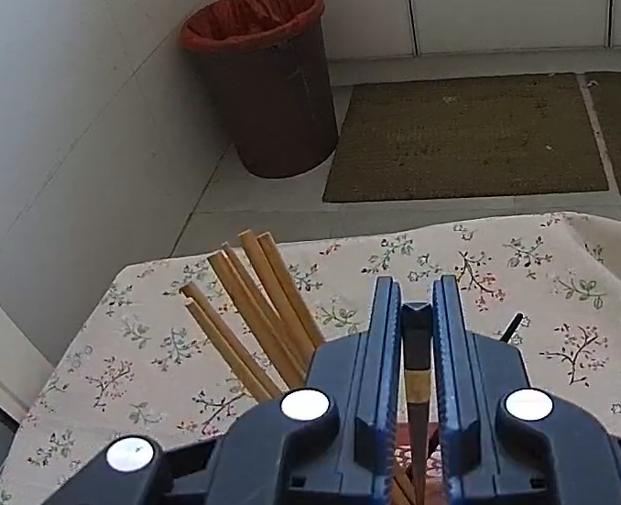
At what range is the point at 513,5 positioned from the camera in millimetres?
965

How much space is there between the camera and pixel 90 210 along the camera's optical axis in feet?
2.578

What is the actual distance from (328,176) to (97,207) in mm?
432

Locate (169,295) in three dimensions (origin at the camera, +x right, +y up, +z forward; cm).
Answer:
(-13.9, -4.5, 54.8)

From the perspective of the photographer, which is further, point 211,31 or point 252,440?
point 211,31

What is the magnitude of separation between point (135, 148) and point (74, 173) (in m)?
0.152

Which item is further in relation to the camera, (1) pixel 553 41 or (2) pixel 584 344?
(1) pixel 553 41

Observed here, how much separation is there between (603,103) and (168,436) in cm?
98.7

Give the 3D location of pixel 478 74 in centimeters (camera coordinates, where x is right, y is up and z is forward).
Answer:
(35.6, 37.9, 112.9)

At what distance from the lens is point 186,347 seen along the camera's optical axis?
500 millimetres

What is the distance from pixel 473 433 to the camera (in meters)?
0.074

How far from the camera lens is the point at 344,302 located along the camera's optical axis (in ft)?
1.586

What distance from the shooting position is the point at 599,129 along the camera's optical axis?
3.083 feet

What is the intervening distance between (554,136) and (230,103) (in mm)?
595

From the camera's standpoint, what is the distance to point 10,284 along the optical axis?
0.636 metres

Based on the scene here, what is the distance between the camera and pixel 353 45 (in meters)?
1.125

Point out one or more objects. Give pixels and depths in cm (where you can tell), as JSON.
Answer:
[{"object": "black chopstick", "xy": [416, 378]}, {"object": "wooden chopsticks", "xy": [254, 313], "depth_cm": 28.7}]

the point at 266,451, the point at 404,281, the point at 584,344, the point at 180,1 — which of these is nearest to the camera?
the point at 266,451
